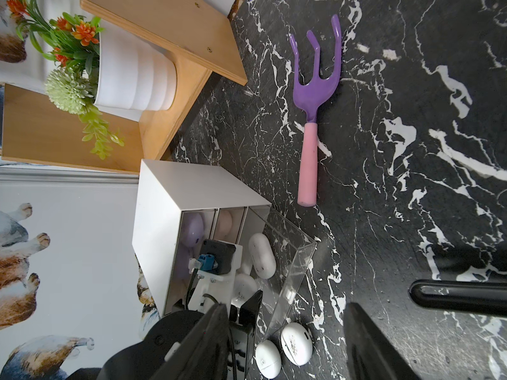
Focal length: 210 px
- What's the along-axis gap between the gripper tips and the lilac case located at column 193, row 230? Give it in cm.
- 16.8 cm
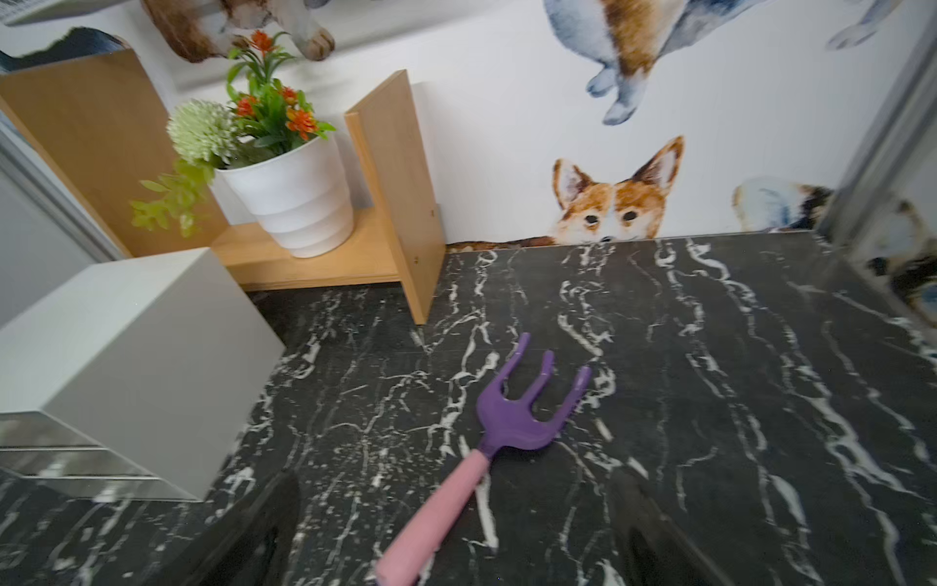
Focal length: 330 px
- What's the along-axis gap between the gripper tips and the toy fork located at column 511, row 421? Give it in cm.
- 14.4 cm
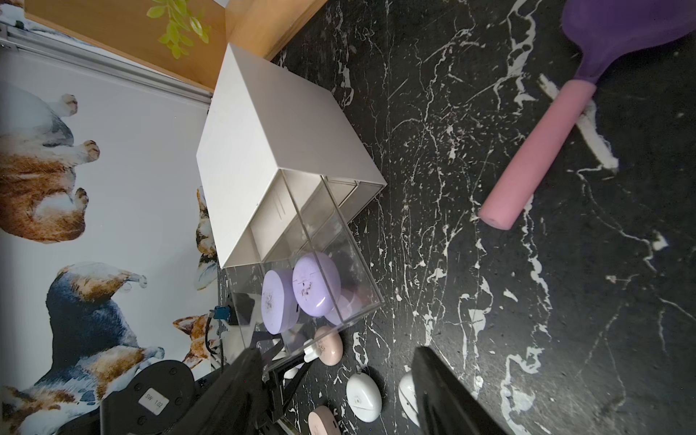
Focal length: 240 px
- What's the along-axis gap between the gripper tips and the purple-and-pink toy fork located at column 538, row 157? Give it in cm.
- 11.4 cm
